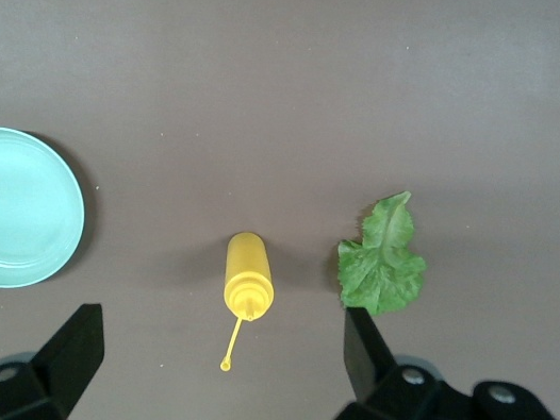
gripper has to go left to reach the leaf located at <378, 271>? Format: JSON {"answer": false}
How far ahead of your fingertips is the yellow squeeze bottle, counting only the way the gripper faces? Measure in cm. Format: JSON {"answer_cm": 21.3}
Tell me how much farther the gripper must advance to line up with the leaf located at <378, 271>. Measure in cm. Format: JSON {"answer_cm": 35.4}
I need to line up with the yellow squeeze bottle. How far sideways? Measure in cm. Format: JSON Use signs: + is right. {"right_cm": 0.7}
